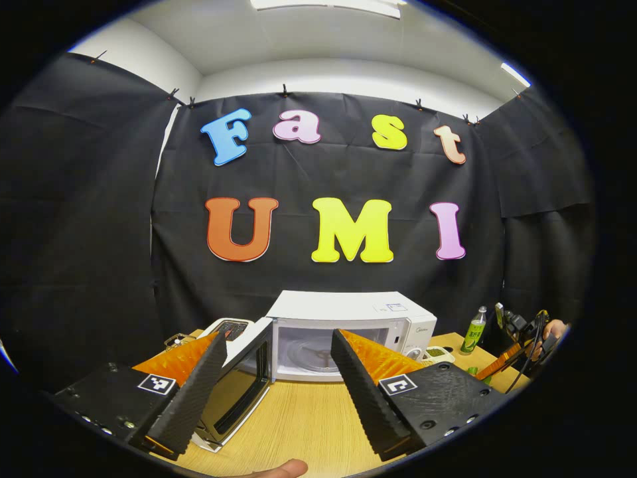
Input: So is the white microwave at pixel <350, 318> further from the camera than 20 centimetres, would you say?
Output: yes
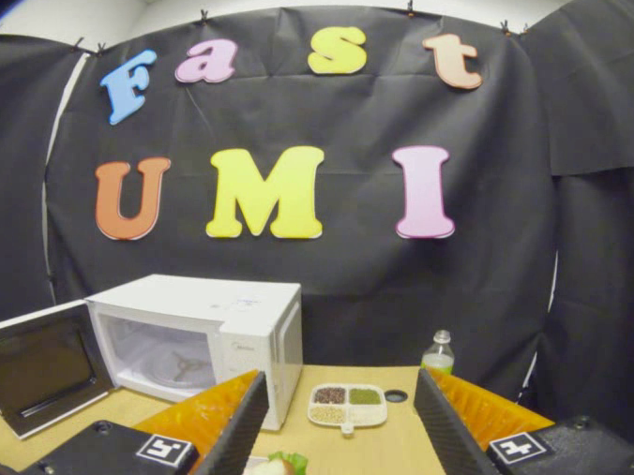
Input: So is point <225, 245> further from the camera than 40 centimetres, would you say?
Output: yes
